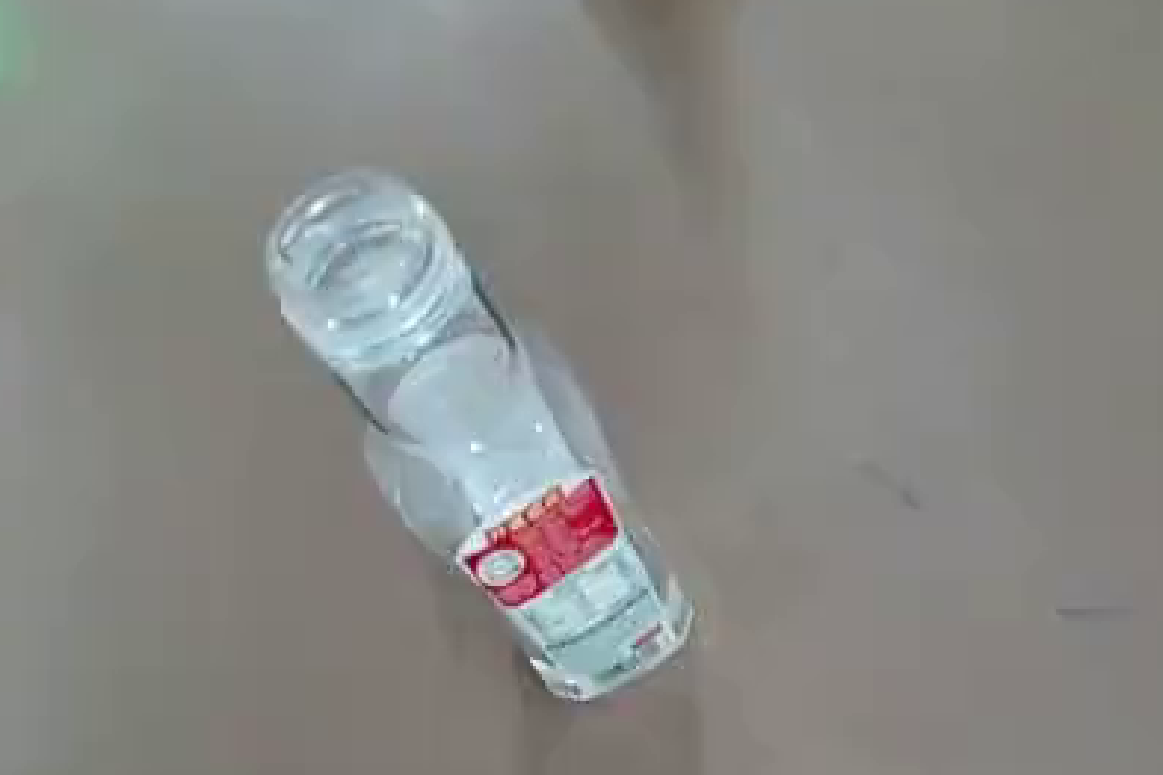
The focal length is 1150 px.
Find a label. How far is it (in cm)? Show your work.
Pixel: (554, 563)
Edge pixels: (515, 623), (634, 551)
Span in the image = sqrt((634 - 515)**2 + (623 - 551)**2) = 139 px
True span ~ 4.0 cm
Distance = focal length * true span / span in the image = 1150 * 4.0 / 139 = 33.1 cm
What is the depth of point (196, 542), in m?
0.486
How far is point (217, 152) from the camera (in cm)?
63.9
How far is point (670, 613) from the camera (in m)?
0.383
